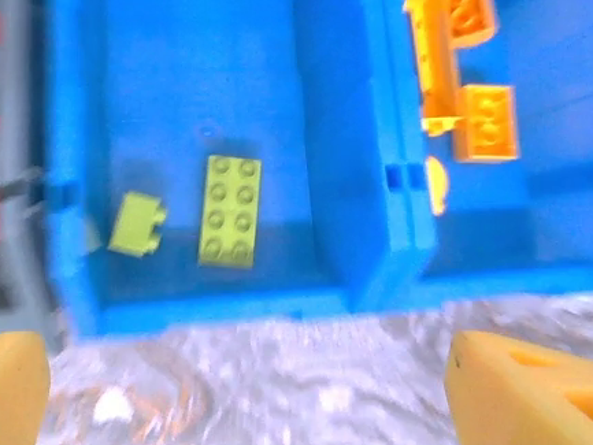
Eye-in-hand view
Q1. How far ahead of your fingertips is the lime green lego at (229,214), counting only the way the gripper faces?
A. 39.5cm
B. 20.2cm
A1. B

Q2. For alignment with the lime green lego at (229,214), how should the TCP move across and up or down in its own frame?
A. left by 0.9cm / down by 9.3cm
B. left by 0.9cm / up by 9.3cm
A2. A

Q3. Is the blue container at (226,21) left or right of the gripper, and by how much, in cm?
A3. left by 1.2cm

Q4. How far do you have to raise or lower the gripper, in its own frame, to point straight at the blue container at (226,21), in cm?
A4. up by 0.1cm

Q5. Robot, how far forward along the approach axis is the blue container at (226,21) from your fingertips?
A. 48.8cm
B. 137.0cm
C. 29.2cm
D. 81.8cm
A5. C

